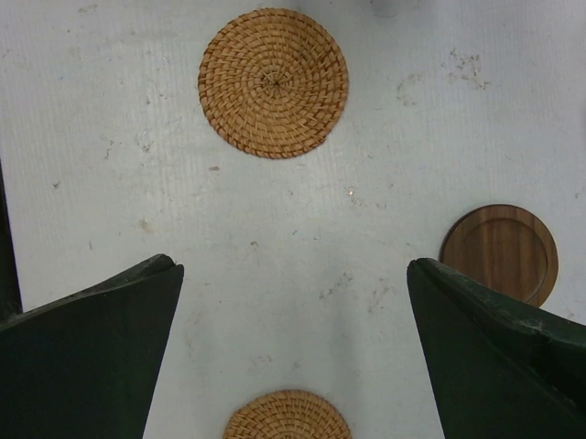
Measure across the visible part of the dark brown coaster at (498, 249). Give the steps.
Real span ≈ 8.7 cm
Opposite edges: (457, 223), (557, 273)
Span in the image = √((557 - 457)² + (273 - 223)²) = 112 px
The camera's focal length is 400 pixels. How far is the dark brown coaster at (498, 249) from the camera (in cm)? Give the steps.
Distance from the camera = focal length × real span / span in the image = 400 × 8.7 / 112 = 31.1 cm
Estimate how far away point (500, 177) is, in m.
0.298
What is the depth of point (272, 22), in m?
0.285
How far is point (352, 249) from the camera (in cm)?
29.7
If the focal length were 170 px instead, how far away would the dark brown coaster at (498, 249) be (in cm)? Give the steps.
Distance from the camera = focal length × real span / span in the image = 170 × 8.7 / 112 = 13.2 cm
